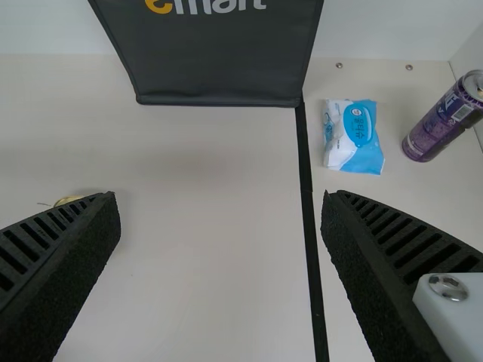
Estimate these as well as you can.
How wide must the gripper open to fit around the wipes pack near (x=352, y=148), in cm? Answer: ~8.2 cm.
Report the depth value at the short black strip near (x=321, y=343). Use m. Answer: ~0.382 m.
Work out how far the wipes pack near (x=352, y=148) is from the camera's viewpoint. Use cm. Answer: ~44.8 cm.
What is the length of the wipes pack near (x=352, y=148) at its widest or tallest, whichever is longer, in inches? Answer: ~4.6 in.
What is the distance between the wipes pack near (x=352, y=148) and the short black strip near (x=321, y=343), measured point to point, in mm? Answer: ~276 mm.
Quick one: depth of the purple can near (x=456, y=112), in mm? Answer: ~387 mm.
